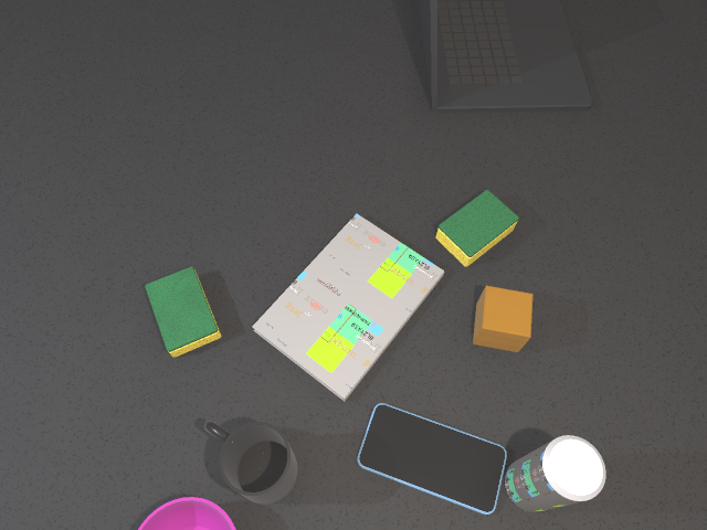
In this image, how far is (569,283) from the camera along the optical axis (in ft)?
2.287

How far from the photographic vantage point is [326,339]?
0.644 metres

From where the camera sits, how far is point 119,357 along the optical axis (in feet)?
2.112

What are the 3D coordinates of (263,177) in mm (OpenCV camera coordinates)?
(-124, -121, 766)

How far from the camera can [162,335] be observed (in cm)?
62.9

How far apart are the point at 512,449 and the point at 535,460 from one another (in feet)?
0.368

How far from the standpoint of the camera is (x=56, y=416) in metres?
0.611

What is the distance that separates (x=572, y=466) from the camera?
1.532ft

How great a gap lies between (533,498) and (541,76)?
24.17 inches

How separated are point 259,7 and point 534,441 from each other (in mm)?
786

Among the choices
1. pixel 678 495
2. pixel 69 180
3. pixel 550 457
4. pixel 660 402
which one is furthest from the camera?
pixel 69 180

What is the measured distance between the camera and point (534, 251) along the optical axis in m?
0.718

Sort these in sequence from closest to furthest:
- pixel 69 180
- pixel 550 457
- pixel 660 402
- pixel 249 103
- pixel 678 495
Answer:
pixel 550 457
pixel 678 495
pixel 660 402
pixel 69 180
pixel 249 103

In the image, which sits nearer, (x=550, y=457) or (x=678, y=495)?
(x=550, y=457)

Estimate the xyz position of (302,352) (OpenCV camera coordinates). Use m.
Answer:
(-0.059, 0.101, 0.636)

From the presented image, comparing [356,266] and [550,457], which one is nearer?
[550,457]

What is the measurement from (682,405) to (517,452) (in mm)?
200

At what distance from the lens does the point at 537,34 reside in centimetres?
89.0

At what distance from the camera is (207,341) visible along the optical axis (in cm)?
64.6

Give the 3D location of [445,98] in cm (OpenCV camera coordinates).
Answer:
(13.7, -24.6, 82.3)

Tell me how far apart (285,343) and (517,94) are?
50.9 centimetres

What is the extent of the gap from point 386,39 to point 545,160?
1.074 feet
